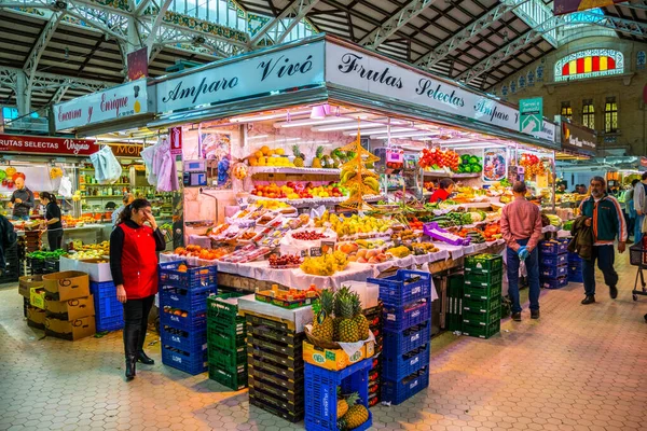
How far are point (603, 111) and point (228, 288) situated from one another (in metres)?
31.5

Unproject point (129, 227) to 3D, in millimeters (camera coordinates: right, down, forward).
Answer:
(-1795, 115, 4500)

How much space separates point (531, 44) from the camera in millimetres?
28781

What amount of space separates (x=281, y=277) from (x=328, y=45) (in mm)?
2164

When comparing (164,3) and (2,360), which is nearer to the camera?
(2,360)

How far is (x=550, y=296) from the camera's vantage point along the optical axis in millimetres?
7730

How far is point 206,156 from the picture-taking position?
6.79 meters

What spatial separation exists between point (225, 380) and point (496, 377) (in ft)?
8.11

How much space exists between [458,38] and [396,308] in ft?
71.2

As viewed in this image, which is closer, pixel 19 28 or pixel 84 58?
pixel 19 28

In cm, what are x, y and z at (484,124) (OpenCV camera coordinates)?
(258, -146, 776)

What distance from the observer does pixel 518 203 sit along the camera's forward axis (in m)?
6.36

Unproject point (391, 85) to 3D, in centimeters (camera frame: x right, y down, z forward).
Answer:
(76, -143, 536)

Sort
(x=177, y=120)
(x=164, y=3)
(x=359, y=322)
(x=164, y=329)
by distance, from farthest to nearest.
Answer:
1. (x=164, y=3)
2. (x=177, y=120)
3. (x=164, y=329)
4. (x=359, y=322)

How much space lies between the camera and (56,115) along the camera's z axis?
807 centimetres

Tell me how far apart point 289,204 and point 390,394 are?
377 cm

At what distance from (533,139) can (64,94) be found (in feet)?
74.9

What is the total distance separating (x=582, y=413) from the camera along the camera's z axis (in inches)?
149

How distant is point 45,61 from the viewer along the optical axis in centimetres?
1933

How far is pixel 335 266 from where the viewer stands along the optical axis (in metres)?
4.50

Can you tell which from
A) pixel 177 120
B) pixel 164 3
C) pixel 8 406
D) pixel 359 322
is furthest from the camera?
pixel 164 3

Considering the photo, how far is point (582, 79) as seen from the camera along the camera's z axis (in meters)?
30.2
